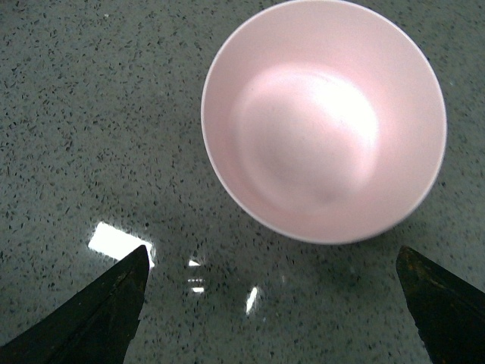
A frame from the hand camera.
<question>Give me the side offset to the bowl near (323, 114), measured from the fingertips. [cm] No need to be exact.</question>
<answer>4cm right</answer>
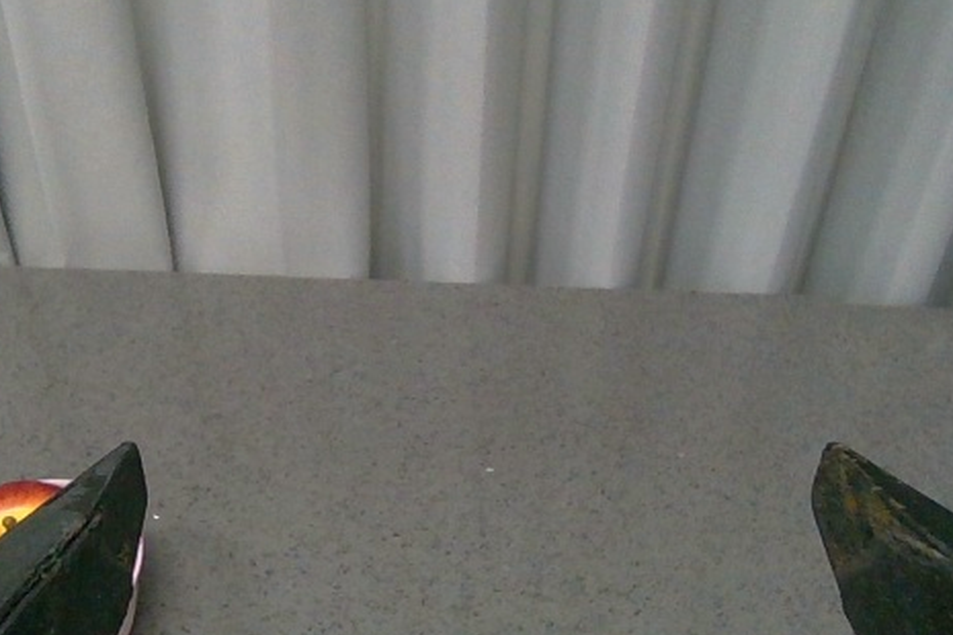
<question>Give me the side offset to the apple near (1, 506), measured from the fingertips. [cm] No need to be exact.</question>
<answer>20cm left</answer>
